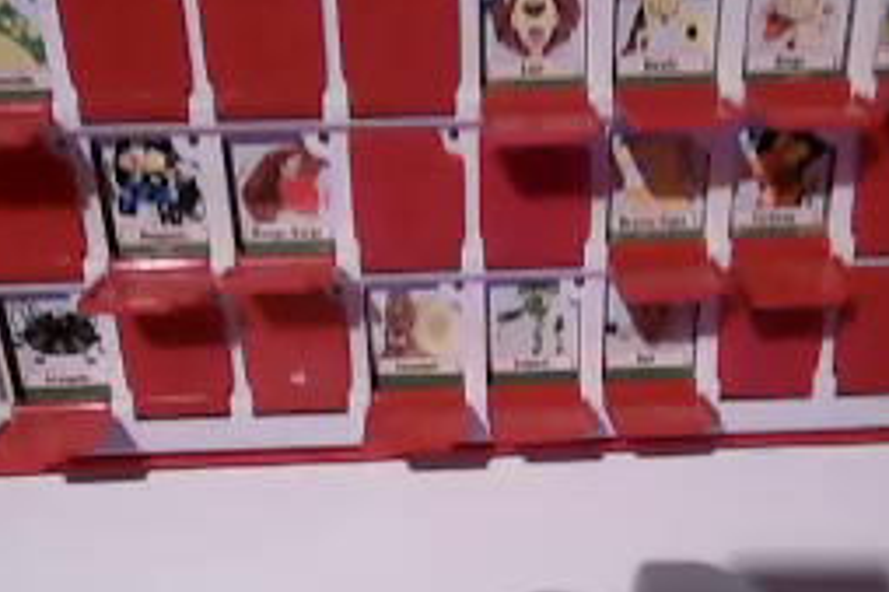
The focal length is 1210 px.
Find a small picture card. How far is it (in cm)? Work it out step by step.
Position in the image: (537, 1)
Opposite edges: (484, 21), (582, 21)
Size in the image = 582 - 484 = 98 px
Physical size ≈ 2.3 cm
Distance = focal length × physical size / size in the image = 1210 × 2.3 / 98 = 28.4 cm
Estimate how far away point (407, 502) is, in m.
0.34
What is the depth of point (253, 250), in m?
0.31
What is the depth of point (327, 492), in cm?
33.6
